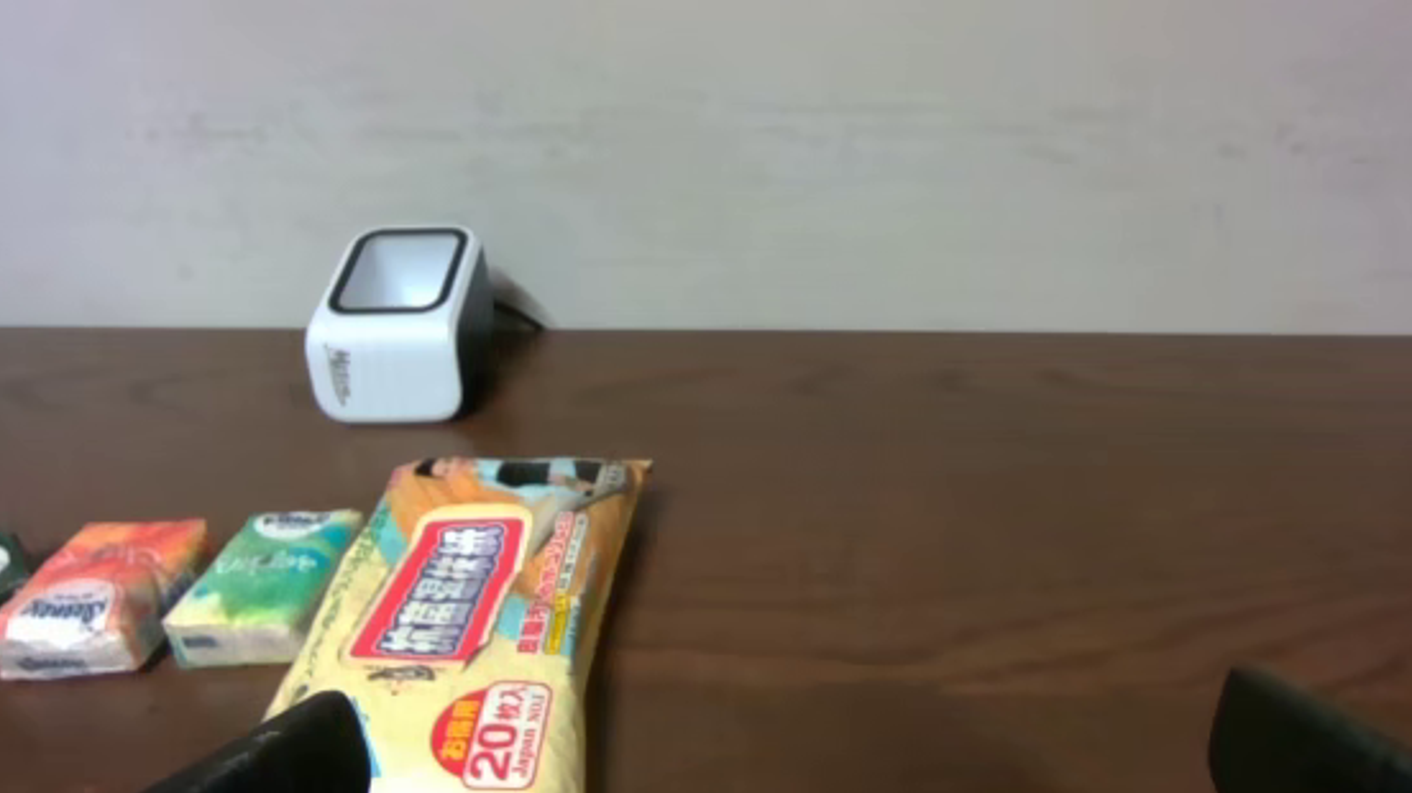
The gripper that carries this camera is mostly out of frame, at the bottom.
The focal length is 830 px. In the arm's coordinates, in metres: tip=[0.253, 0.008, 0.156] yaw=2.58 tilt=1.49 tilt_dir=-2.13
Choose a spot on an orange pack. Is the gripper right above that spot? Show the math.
Orange pack: pixel (78, 625)
Where the gripper would land: below the image
Offset right in the image ≈ -0.266 m
Offset up in the image ≈ 0.172 m
Image right, in the arm's axes = (cos(yaw), sin(yaw)) = (cos(2.58), sin(2.58)) = (-0.846, 0.533)
Image up, in the arm's axes = (-sin(yaw), cos(yaw)) = (-0.533, -0.846)
Move = offset right · image right + offset up · image up = -0.266 · (-0.846, 0.533) + 0.172 · (-0.533, -0.846) = (0.133, -0.287) m
New position = tip + move = (0.253, 0.008) + (0.133, -0.287) = (0.386, -0.279) m
Distance to move = √(0.133² + (-0.287)²) = 0.316 m
Lined up (within 0.02 m)? 0.316 ≥ 0.02, so no
